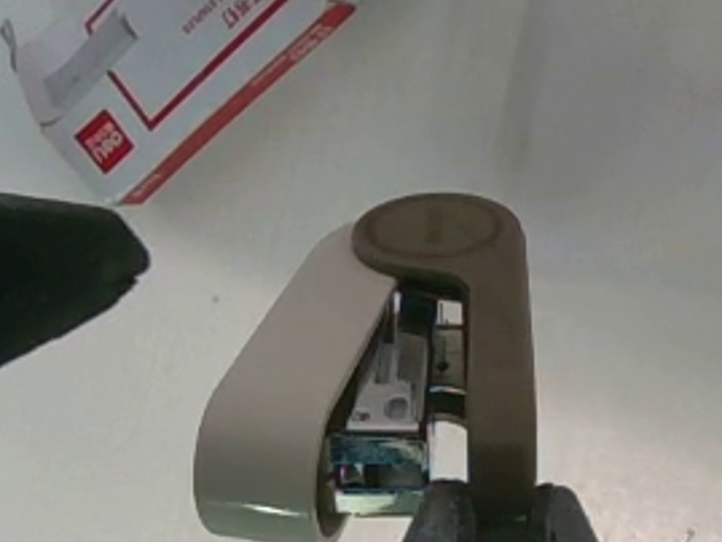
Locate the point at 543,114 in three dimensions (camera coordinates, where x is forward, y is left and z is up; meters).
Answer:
(0.210, -0.034, 0.028)

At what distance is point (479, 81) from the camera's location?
0.217 m

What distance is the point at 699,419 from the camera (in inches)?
7.71

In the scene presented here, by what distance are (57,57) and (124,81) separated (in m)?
0.019

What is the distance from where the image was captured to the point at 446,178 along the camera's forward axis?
221 mm

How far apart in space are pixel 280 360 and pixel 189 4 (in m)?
0.103

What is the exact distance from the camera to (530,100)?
21.1 cm

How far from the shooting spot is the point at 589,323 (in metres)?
0.207

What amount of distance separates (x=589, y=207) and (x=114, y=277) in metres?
0.082

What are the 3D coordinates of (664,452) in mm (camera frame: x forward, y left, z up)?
(200, -55, -32)

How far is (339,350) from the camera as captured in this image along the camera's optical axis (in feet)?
0.499

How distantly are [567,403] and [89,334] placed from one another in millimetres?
119

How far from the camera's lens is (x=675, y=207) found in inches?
7.74

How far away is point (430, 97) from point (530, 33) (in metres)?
0.023

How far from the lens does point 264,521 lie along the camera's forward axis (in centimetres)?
14.2

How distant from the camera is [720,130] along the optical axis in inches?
7.54

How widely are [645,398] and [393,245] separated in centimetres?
5.9

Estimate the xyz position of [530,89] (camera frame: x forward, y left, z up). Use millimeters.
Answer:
(211, -31, 33)
